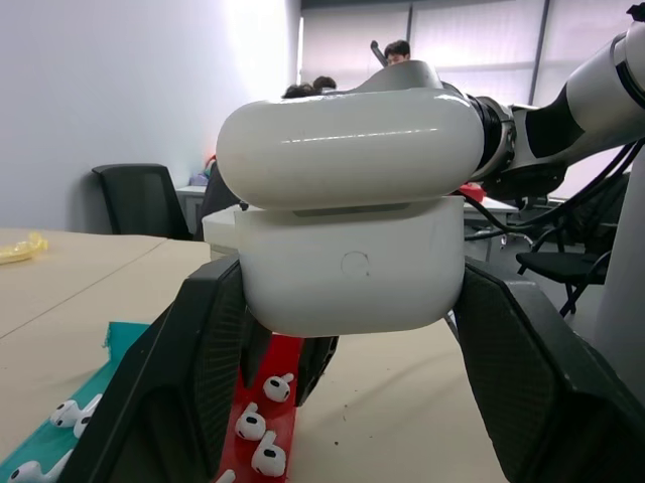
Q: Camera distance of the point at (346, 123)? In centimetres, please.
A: The point at (346, 123) sits about 7.5 cm away.
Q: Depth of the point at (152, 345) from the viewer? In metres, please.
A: About 0.064 m from the camera.
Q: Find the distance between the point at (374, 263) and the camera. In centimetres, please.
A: Roughly 8.3 cm from the viewpoint.
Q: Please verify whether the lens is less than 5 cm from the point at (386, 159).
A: No.
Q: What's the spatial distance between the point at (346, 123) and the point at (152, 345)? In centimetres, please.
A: The distance is about 5.2 cm.
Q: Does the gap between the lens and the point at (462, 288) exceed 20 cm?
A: No.
